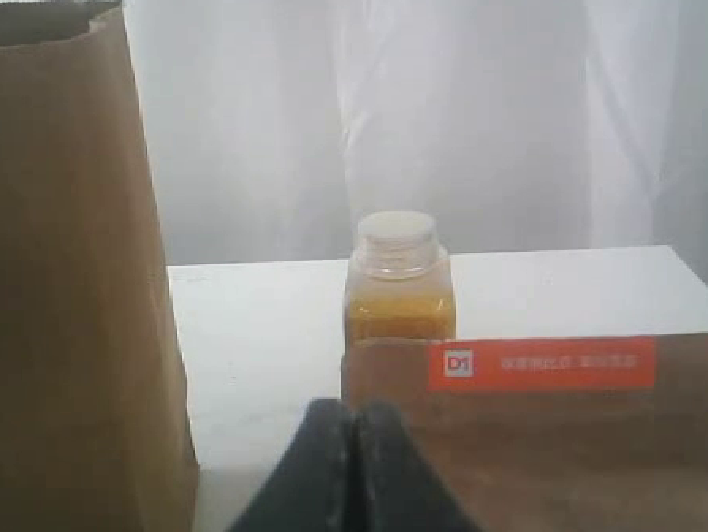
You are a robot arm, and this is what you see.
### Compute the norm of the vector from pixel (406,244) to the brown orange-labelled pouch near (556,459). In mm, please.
Straight line: 154 mm.

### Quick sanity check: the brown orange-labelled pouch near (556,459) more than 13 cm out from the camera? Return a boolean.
True

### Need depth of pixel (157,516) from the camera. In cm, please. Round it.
31 cm.

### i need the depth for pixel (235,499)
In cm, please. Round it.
It's 44 cm away.

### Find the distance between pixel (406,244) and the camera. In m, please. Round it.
The depth is 0.36 m.

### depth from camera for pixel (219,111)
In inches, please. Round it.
Approximately 31 in.

